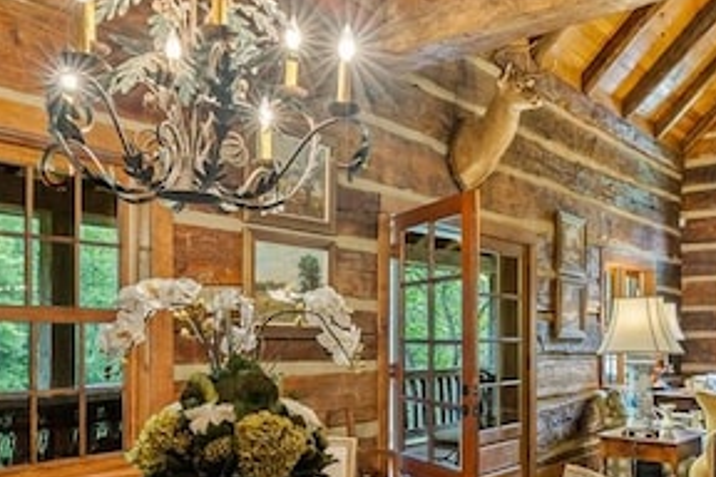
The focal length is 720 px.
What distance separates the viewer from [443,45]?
3.75 meters

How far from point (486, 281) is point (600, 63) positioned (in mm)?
2335

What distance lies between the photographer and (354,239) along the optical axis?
4128 millimetres

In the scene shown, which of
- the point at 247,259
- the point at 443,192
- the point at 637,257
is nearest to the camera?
the point at 247,259

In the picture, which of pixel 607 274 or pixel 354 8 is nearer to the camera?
pixel 354 8

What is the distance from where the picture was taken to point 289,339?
11.9 ft

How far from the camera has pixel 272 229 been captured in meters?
3.64

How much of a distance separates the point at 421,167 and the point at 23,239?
8.19 ft

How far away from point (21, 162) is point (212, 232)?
848 mm

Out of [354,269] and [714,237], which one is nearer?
[354,269]

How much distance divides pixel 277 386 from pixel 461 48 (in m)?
2.58

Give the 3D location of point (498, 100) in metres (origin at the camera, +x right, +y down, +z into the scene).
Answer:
(0.88, -0.84, 4.61)

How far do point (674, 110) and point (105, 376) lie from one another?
6745 mm

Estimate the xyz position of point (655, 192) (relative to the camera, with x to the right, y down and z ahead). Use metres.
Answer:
(3.30, -0.48, 8.00)

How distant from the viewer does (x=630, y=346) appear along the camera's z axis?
436 cm

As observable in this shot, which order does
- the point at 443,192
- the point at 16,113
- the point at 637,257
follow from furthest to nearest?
the point at 637,257, the point at 443,192, the point at 16,113

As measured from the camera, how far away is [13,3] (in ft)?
9.47

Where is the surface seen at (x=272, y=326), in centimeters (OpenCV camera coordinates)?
(-43, 46, 359)

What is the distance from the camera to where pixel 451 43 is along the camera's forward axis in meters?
3.71

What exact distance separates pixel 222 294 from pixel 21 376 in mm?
1606

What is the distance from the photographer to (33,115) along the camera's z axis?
2.88 m

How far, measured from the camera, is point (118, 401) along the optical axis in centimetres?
308

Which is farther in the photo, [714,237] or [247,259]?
[714,237]
